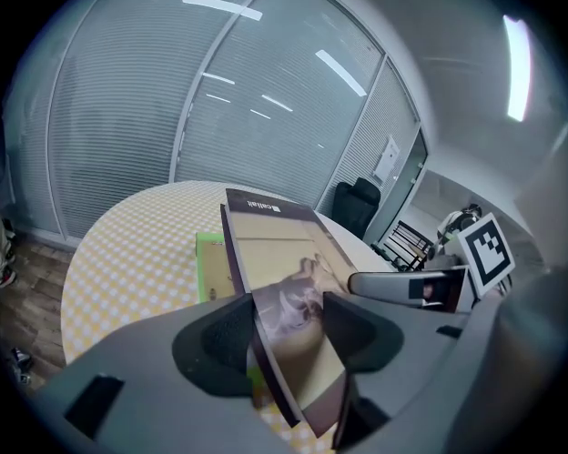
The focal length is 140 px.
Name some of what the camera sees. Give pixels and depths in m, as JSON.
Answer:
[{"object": "green book", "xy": [212, 268], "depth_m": 0.183}, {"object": "brown book", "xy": [283, 287], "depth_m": 0.105}]

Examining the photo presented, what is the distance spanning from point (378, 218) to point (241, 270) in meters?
2.643

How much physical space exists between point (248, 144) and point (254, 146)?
4.0 cm

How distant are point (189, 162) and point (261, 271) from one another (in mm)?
837

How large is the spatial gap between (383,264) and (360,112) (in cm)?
114.5

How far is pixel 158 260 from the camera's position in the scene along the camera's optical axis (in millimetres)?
175

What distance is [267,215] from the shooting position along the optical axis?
14.4 centimetres

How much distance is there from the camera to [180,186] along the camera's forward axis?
1.433 feet

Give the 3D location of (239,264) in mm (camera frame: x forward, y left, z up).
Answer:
(103, 35, -29)

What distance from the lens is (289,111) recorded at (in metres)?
0.687

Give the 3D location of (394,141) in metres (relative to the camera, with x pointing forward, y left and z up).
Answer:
(1.126, -1.219, 0.946)

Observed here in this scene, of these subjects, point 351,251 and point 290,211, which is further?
point 351,251

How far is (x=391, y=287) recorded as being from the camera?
101mm

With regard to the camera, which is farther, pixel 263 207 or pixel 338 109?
pixel 338 109

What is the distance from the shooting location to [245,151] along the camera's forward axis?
736 millimetres

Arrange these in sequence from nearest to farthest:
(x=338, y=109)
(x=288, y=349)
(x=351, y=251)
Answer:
(x=288, y=349), (x=351, y=251), (x=338, y=109)

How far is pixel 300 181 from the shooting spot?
99.8 centimetres

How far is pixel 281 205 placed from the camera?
170mm
